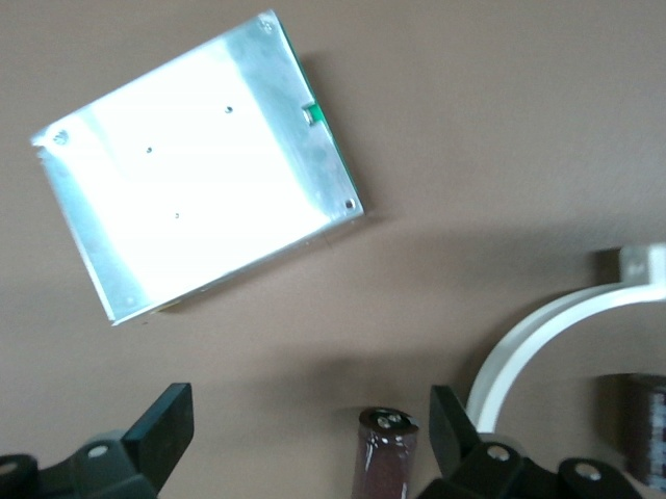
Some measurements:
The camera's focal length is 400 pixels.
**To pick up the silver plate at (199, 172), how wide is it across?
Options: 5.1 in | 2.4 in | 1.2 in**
5.1 in

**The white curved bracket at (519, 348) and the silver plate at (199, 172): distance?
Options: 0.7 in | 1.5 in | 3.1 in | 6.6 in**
6.6 in

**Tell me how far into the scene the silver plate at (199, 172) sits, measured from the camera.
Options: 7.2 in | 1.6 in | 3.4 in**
7.2 in

